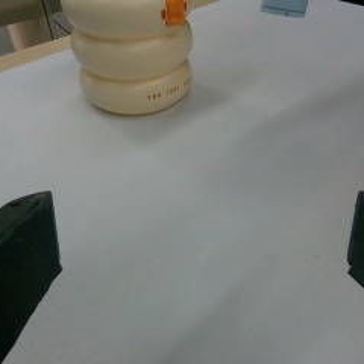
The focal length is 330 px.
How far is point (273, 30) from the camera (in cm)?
42.9
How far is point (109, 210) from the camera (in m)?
0.216
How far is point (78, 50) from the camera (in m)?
0.258
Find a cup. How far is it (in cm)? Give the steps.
Location: (132, 64)
Endpoints: (76, 57), (189, 57)
Size in the image = 189 - 76 = 113 px
Actual size ≈ 9.1 cm
Depth = focal length * actual size / size in the image = 330 * 9.1 / 113 = 26.6 cm
